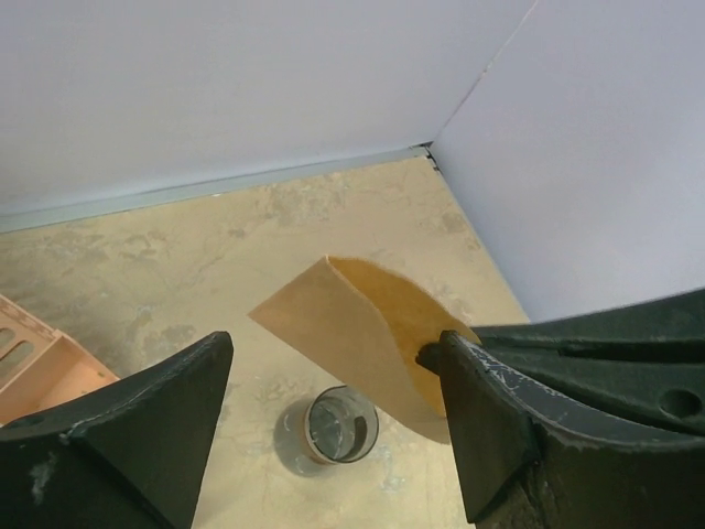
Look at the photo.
Between pixel column 281, row 436 and the filter seen at column 353, row 332, the one that lies farther from the camera is pixel column 281, row 436.
Looking at pixel column 575, row 436 and pixel column 41, row 90, what sits nearer the lens is pixel column 575, row 436.
The estimated distance from pixel column 575, row 436 to the filter seen at column 353, row 332 is 96 millimeters.
The z-distance from the camera to pixel column 228, row 215 is 614 millimeters.
Given pixel column 165, row 462 and pixel column 404, row 461, the farther one from the lens is pixel column 404, row 461.
The z-distance from the camera to pixel column 600, row 396 is 126 millimeters.
A straight line from pixel column 404, row 461 to pixel column 165, row 462 would be 508 millimeters long.
